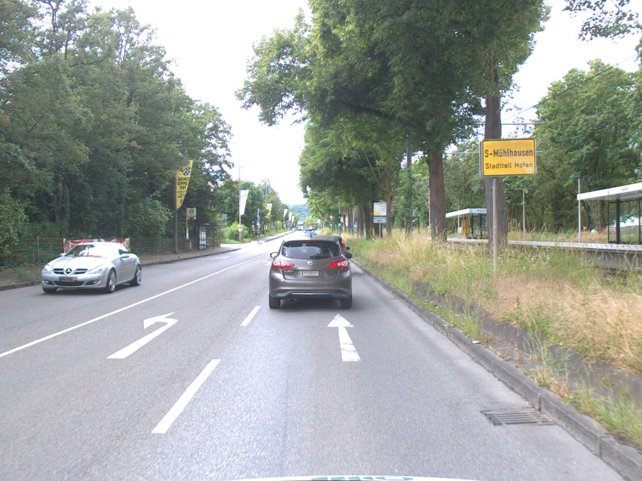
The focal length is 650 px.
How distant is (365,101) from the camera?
23.7 metres

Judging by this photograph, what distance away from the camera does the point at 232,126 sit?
6016 centimetres

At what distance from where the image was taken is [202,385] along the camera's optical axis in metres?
6.76

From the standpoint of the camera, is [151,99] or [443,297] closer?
[443,297]

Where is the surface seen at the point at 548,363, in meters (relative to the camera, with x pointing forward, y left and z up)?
(6.07, -2.14, -1.10)

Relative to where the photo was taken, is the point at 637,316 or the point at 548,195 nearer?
the point at 637,316

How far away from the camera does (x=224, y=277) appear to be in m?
23.2

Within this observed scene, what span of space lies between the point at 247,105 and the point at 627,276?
15.5 meters

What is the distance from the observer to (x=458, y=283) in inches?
477

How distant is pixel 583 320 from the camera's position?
6.06 meters

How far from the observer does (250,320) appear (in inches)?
468

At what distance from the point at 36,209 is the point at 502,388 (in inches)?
1016

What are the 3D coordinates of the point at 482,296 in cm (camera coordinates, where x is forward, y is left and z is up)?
(1013, -252, -84)

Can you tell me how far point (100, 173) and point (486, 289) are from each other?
2689cm

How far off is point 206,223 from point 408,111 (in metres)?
41.0

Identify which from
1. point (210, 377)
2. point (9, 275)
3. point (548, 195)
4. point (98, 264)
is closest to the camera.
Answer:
point (210, 377)

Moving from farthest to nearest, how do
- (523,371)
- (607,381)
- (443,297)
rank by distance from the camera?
(443,297), (523,371), (607,381)

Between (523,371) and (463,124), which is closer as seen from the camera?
(523,371)

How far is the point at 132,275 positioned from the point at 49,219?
13.4 metres

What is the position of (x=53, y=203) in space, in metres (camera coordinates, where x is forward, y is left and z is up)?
(30.43, 12.48, 1.65)

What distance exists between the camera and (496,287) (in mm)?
9844

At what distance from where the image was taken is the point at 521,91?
50.6 feet

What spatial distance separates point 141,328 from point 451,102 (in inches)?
485
